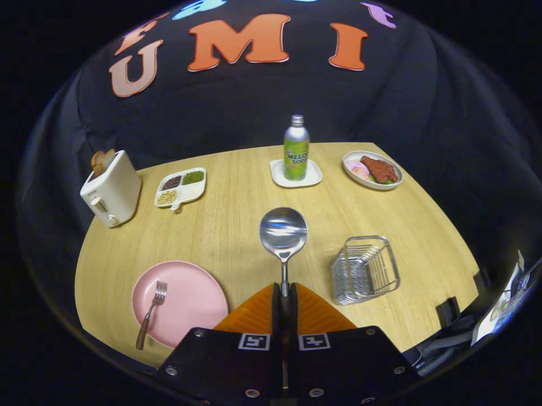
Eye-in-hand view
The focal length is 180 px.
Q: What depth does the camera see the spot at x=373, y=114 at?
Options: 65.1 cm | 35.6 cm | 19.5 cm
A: 65.1 cm
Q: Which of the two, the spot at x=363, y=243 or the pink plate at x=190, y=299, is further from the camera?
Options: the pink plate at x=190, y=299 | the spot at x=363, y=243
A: the spot at x=363, y=243
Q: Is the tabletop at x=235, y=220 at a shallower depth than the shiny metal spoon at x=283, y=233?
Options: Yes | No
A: No
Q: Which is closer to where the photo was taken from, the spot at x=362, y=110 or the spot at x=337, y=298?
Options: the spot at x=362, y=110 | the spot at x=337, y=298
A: the spot at x=337, y=298
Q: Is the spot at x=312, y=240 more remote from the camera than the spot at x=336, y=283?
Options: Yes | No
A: Yes
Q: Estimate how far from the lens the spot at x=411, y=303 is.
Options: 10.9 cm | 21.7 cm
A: 21.7 cm
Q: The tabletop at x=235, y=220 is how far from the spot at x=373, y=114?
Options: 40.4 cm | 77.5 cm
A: 77.5 cm
